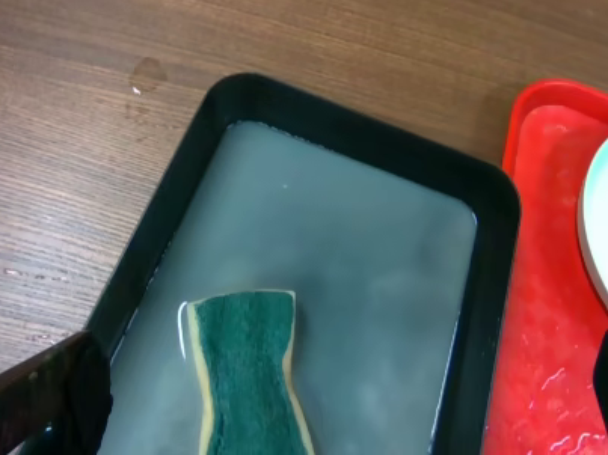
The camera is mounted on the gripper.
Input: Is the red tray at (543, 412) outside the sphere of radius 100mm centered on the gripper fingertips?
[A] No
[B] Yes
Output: [B] Yes
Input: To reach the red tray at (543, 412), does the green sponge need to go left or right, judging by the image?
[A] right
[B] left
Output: [A] right
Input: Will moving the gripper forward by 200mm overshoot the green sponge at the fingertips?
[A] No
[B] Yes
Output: [B] Yes
